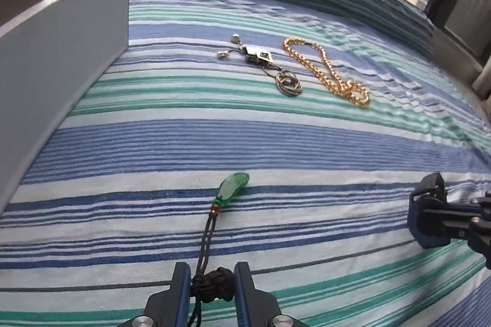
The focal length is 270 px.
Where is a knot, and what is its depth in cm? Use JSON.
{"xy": [211, 286], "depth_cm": 11.9}
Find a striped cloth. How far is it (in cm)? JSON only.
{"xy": [113, 199], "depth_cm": 16.5}
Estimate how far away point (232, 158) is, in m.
0.198
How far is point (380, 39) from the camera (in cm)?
48.4
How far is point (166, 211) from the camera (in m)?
0.167
